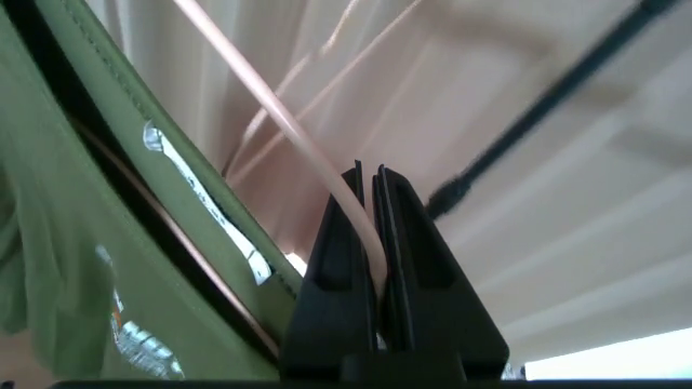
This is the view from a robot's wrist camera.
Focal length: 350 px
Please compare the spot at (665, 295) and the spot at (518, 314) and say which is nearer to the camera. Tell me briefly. Closer: the spot at (665, 295)
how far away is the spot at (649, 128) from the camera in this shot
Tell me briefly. Approximately 58.6cm.
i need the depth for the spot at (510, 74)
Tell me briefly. I'd say 54.9cm.
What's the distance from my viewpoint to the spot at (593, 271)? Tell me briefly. Roughly 79.9cm.
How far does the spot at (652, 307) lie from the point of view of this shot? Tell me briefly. About 80.3cm from the camera.
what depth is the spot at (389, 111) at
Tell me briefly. Looks like 63.1cm.
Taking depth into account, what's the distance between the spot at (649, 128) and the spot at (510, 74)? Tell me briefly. Roughly 26.6cm in a straight line.
